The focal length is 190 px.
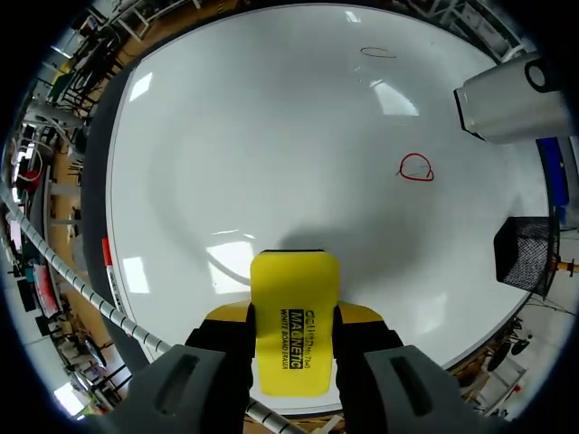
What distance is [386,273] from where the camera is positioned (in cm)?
14.6

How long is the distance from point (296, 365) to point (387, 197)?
0.14 m

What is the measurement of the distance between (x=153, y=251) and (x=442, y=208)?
0.958ft

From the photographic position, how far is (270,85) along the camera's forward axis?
0.15 m

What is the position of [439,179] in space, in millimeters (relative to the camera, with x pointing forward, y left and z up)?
(143, -141, 41)

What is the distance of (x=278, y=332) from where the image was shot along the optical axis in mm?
91

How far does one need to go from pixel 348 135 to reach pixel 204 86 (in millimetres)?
166

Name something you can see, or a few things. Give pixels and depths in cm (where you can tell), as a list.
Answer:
- inspection probe (502, 100)
- eraser (292, 335): 9.1 cm
- whiteboard (272, 136): 15.1 cm

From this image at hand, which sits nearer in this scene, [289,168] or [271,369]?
[271,369]

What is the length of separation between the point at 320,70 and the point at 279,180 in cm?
12.7

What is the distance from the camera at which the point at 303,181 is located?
15.0cm

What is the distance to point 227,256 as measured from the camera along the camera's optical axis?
5.99 inches

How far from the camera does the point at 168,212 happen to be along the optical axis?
6.10 inches

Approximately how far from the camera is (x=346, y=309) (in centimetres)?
9.0

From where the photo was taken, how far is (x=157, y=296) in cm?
15.5

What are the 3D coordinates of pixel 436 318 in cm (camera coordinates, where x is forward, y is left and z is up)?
(14.2, -15.3, -10.5)

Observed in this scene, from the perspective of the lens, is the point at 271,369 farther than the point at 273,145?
No
